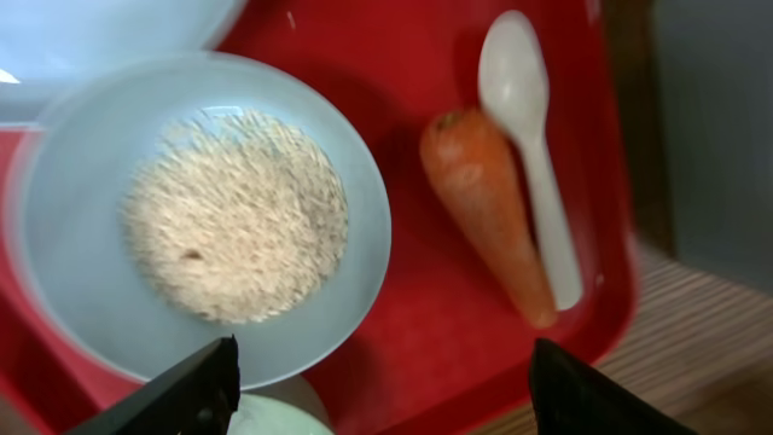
### Suppose two copies of the spoon at pixel (511, 73) slid sideways at the same speed in opposite directions. Which way, left or right, is the one that exits the photo last going?
[A] left
[B] right
A

### Hit the spoon at pixel (511, 73) sideways toward the nearest side edge of the frame. Which way is that, left or right?
[A] right
[B] left
A

